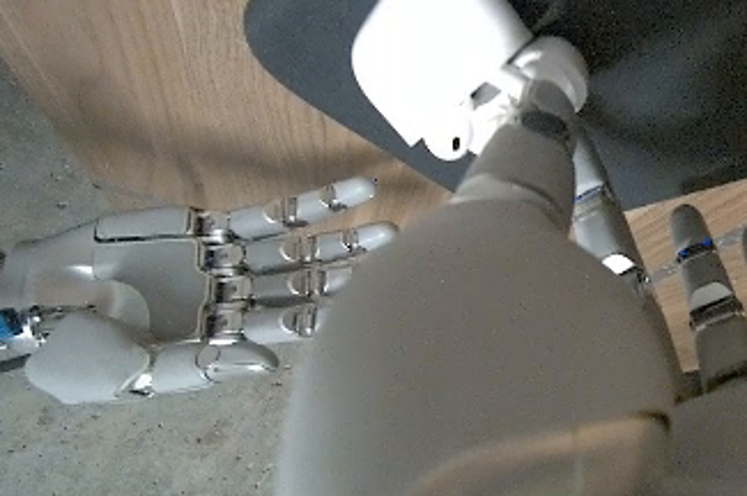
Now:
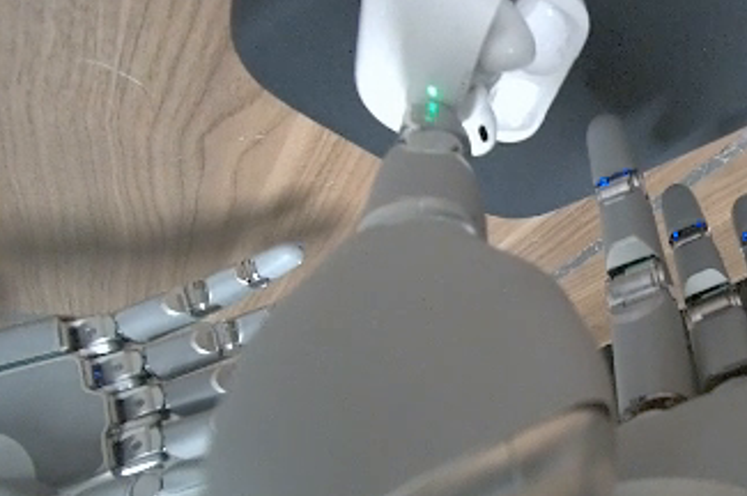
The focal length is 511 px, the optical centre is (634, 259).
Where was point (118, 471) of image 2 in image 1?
[206, 340]
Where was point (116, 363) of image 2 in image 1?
[224, 253]
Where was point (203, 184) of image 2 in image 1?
[324, 126]
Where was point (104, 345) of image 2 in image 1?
[219, 236]
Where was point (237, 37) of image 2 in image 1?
[249, 18]
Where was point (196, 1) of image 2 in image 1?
out of view
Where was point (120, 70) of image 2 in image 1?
hidden
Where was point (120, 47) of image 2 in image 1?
hidden
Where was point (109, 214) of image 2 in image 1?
[265, 141]
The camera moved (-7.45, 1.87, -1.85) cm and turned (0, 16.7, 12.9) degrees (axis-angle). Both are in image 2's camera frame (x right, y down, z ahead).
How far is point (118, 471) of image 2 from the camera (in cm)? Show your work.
Match in image 1: (206, 340)
Lens distortion: small, but non-square pixels can throw off triangulation
Estimated depth ≈ 24.7 cm
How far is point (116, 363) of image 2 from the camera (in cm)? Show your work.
Match in image 1: (224, 253)
Lens distortion: small, but non-square pixels can throw off triangulation
Estimated depth ≈ 26.5 cm
